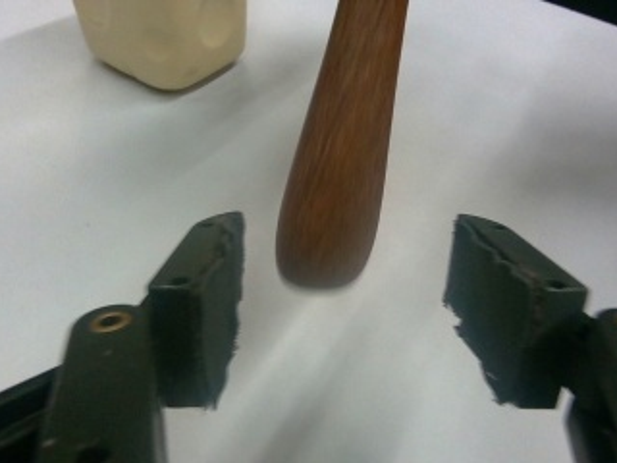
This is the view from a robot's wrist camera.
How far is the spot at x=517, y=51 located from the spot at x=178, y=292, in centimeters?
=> approx. 39.4 centimeters
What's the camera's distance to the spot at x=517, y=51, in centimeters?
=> approx. 36.3 centimeters
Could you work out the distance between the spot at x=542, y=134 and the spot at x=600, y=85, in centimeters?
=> approx. 11.0 centimeters
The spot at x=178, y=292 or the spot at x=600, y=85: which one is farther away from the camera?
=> the spot at x=600, y=85
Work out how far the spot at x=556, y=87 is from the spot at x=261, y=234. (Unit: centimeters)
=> approx. 28.0 centimeters
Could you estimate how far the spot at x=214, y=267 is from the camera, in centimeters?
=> approx. 7.9 centimeters
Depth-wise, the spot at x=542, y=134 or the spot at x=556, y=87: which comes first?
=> the spot at x=542, y=134
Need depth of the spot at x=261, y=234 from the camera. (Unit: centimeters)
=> approx. 20.1 centimeters
